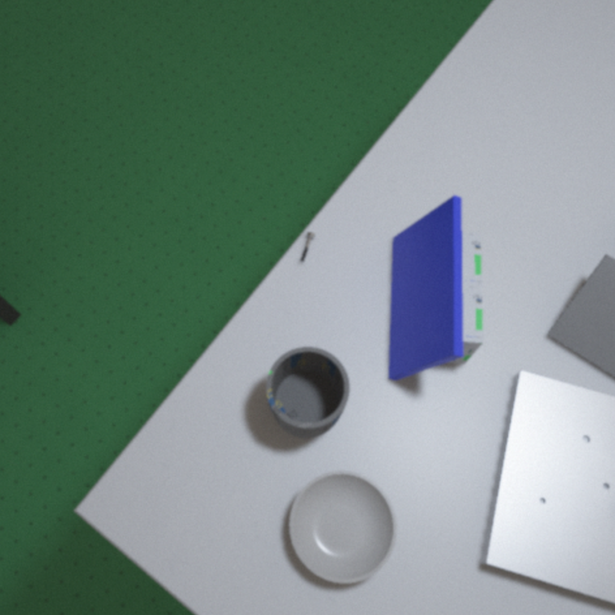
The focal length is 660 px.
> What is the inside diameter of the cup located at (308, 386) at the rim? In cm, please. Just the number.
6
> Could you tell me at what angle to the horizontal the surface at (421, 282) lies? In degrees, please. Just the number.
65
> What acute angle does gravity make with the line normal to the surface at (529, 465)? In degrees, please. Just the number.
0
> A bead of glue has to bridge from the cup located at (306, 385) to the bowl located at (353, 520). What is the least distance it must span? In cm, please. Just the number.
4
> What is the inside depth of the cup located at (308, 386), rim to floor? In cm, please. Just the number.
6
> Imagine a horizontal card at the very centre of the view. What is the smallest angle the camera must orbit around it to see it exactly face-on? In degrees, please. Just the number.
21
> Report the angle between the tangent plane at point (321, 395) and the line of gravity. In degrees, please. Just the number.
90
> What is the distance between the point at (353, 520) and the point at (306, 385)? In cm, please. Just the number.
13
